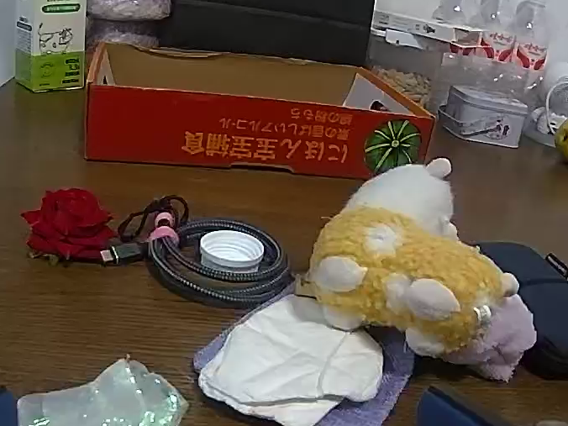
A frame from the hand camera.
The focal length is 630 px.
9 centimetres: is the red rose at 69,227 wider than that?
No

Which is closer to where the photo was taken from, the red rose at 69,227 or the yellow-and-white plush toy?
The yellow-and-white plush toy

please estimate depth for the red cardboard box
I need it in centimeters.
About 53.9 centimetres

